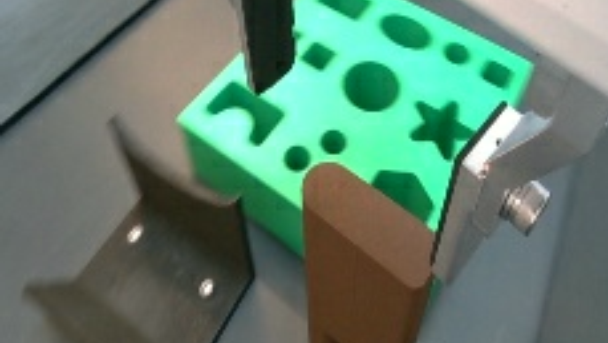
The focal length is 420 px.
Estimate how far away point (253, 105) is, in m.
0.371
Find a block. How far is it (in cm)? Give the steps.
Pixel: (383, 89)
Edge pixels: (268, 230), (416, 5)
Size in the image = sqrt((416 - 268)**2 + (230 - 5)**2) = 269 px
Real size ~ 23.3 cm
Distance from the camera = focal length * real size / size in the image = 420 * 23.3 / 269 = 36.4 cm
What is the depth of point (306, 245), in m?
0.194
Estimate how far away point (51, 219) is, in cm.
35.9
